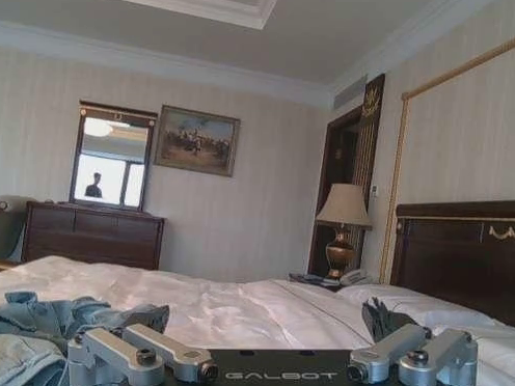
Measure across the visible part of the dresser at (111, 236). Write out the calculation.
True span ≈ 113.2 cm
Opposite edges: (26, 231), (161, 240)
Apparent span = √((161 - 26)² + (240 - 231)²) = 135 px
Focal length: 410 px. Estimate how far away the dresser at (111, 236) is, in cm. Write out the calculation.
Depth = focal length × true span / apparent span = 410 × 113.2 / 135 = 343.8 cm
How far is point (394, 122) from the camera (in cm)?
300.7
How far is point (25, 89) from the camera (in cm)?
385.8
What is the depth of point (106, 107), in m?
3.939
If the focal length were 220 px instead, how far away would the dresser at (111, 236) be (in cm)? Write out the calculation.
Depth = focal length × true span / apparent span = 220 × 113.2 / 135 = 184.5 cm
